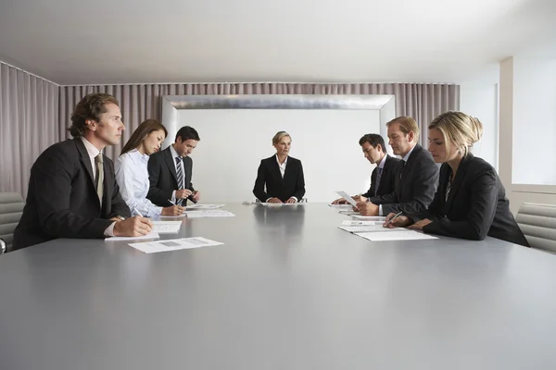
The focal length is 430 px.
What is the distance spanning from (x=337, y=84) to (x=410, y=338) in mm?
6318

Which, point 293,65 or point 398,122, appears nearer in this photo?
point 398,122

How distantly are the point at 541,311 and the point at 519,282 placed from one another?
24 centimetres

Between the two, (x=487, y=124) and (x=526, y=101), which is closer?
(x=526, y=101)

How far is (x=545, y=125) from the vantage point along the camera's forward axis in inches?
211

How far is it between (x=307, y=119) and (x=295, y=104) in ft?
0.97

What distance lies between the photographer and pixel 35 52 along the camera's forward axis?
4.98 m

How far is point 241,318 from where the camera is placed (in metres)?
0.72

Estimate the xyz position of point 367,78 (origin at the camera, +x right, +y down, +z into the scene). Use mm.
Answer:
(1311, -1569, 6332)

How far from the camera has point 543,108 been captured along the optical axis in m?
5.34

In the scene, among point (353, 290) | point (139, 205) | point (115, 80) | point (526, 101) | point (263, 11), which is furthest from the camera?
point (115, 80)

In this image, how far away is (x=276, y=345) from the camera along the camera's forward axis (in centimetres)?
60

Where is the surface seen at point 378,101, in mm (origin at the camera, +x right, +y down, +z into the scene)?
(1530, -1277, 6574)

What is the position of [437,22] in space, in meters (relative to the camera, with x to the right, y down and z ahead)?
(1.49, -1.52, 4.04)

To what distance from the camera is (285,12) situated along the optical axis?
3.78m

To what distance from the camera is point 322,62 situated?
5426 millimetres

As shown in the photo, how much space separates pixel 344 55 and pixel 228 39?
1.44 meters

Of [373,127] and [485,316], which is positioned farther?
[373,127]

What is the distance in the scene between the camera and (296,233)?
187 centimetres

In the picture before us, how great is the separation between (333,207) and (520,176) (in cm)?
314

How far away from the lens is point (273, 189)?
15.9 ft

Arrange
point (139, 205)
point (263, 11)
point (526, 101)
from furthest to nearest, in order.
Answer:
1. point (526, 101)
2. point (263, 11)
3. point (139, 205)

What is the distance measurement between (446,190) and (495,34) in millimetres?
3013
